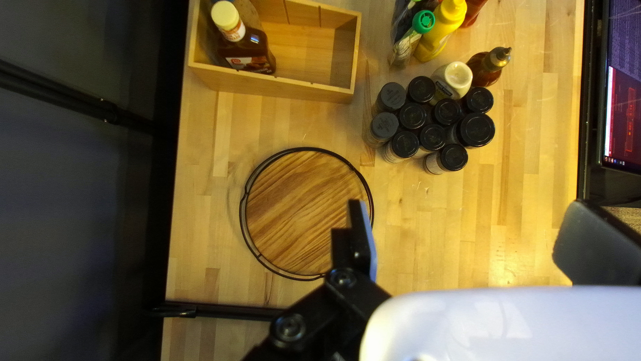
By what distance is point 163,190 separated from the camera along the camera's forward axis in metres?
0.918

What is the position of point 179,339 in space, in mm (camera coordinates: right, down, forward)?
(-267, 290, 669)

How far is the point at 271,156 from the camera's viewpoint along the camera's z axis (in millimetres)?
651

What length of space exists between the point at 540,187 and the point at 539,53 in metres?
0.255

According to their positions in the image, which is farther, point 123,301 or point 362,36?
point 123,301

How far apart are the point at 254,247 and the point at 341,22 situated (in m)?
0.445

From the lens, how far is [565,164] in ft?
2.185

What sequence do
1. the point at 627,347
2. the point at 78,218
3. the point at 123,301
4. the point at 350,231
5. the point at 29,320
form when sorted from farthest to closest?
1. the point at 123,301
2. the point at 78,218
3. the point at 29,320
4. the point at 350,231
5. the point at 627,347

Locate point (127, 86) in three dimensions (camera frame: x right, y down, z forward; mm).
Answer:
(-421, -223, 771)

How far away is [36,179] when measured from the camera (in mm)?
551

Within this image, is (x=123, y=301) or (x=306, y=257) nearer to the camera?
(x=306, y=257)

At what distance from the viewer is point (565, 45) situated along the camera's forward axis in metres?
0.669

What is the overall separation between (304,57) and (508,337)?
666mm

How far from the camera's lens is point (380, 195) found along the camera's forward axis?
66.9cm

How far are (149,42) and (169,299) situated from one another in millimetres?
599

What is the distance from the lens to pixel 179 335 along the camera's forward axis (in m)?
0.669

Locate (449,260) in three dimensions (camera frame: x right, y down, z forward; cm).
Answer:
(24.8, 14.0, 66.6)

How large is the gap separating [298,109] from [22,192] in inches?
18.18

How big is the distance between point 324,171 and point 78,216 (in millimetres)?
458

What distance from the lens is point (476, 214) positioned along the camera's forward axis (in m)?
0.666

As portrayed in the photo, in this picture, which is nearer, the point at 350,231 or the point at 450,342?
the point at 450,342

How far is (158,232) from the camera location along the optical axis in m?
0.902

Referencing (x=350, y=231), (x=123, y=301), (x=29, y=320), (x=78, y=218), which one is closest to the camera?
(x=350, y=231)
